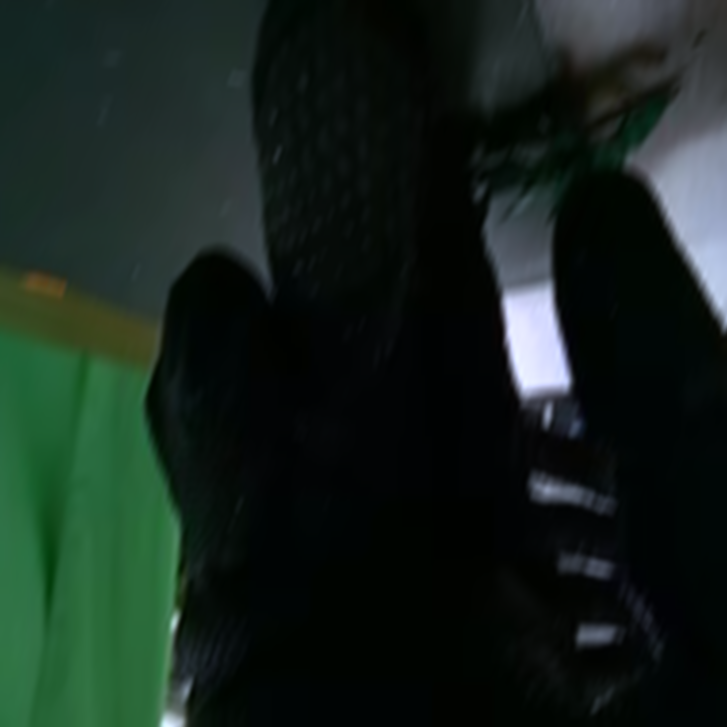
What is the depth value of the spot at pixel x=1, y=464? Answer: 105.8 centimetres, roughly.
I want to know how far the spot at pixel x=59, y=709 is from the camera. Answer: I'd estimate 110.9 centimetres.
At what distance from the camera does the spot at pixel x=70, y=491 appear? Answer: Estimated at 116.4 centimetres.
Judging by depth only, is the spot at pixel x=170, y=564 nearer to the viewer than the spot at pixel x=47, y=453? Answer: no
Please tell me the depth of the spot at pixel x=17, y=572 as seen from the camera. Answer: 107.9 centimetres or so.
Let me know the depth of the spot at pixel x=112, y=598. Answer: Around 123.1 centimetres.
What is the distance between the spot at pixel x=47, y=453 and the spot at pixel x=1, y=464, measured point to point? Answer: 10.1 centimetres
